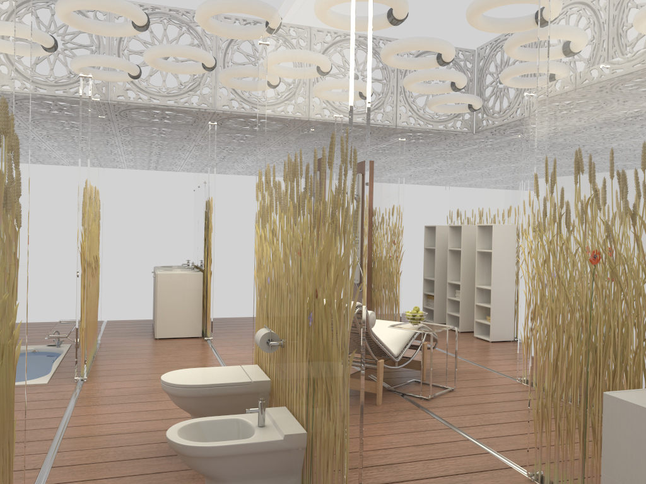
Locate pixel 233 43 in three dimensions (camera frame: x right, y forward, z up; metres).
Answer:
(-1.12, 7.01, 2.49)

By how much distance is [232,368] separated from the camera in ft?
11.5

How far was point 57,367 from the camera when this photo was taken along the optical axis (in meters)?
5.20

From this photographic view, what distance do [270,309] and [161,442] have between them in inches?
42.0

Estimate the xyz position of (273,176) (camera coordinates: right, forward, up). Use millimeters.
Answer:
(-294, 3320, 387)

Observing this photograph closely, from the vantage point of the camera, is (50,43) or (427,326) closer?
(427,326)

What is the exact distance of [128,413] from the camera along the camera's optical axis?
395 centimetres

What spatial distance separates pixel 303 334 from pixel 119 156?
9.79 metres

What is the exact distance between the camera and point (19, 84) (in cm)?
200

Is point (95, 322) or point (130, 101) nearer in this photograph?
point (95, 322)

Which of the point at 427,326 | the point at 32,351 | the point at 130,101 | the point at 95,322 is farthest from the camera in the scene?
the point at 130,101

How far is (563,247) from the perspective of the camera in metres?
2.77

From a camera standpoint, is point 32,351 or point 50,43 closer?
point 50,43

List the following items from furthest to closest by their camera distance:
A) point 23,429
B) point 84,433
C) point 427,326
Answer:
point 427,326 → point 84,433 → point 23,429

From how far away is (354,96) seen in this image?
7.42 feet

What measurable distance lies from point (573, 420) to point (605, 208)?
103 centimetres

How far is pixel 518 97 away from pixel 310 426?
593cm

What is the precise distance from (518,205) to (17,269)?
615cm

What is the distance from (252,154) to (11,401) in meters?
8.91

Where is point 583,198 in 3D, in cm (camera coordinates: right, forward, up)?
(124, 265, 20)

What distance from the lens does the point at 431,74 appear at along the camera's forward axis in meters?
6.01

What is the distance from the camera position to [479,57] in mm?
7999

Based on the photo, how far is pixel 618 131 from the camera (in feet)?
8.08
